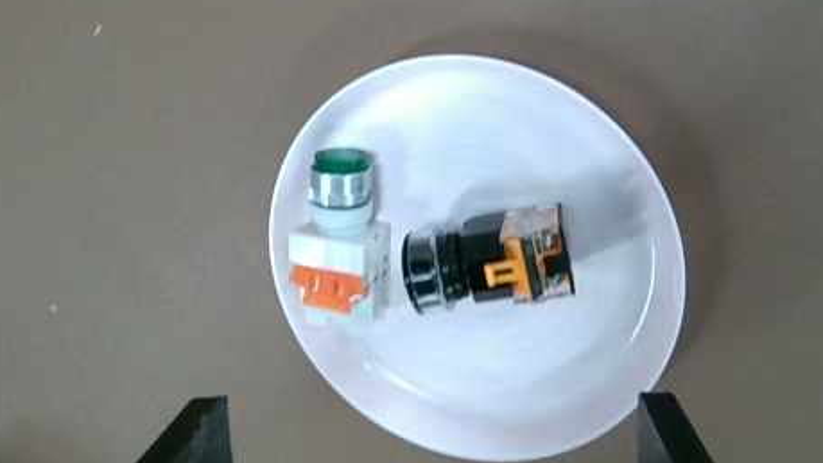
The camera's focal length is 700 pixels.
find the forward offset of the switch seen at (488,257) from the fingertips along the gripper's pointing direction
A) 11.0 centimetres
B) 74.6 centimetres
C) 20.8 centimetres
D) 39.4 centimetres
A
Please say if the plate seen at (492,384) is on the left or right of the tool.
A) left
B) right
B
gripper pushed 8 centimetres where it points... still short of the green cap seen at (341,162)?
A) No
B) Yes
B
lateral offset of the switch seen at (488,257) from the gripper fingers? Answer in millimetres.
15 millimetres right
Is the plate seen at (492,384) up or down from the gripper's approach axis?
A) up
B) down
B
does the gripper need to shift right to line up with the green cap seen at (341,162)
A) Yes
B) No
B
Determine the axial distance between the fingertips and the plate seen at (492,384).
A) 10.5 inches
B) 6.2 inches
B
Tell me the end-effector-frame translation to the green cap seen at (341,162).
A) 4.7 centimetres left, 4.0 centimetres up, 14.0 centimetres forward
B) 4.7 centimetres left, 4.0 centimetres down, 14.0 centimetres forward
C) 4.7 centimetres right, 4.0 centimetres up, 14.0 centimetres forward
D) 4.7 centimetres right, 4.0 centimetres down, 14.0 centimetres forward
A
